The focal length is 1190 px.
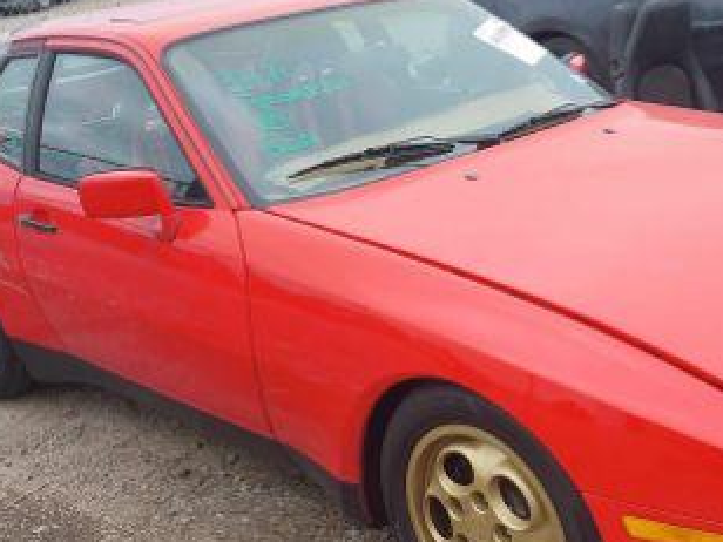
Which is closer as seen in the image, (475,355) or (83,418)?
(475,355)

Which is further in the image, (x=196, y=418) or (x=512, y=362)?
(x=196, y=418)

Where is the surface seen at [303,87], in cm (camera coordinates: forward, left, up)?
(339, 16, 51)

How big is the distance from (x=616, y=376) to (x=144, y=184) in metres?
1.42

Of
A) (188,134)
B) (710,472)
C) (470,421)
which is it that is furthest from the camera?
(188,134)

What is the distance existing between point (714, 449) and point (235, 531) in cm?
176

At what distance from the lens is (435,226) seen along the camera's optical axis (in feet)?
9.18

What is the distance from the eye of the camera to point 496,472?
8.20 ft

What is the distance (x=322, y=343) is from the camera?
9.24 ft

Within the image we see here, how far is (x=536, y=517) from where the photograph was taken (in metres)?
2.45

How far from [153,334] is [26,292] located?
0.79m

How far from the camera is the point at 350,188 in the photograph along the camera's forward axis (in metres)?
3.09

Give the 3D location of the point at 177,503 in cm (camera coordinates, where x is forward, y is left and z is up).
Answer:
(368, 57, -72)

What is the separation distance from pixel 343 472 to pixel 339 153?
34.5 inches

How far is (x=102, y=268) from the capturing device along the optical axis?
3.55 metres

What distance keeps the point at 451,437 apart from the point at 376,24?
158cm

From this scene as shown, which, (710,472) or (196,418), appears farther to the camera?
(196,418)

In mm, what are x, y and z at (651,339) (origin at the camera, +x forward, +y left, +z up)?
(2277, -564, -132)

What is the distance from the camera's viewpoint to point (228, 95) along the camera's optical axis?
10.9 feet

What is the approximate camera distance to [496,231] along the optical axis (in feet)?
9.00

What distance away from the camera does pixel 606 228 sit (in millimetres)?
2710

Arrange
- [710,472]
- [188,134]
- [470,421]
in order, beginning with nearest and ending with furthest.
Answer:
1. [710,472]
2. [470,421]
3. [188,134]

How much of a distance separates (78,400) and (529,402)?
8.72 ft
